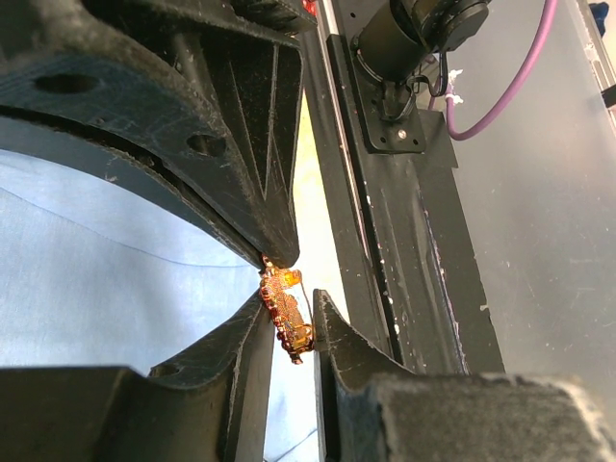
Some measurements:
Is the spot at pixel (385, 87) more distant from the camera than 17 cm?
Yes.
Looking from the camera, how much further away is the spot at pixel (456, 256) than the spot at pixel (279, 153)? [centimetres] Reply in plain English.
Approximately 22.5 cm.
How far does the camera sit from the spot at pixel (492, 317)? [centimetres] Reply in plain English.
Somewhere near 36.0 cm.
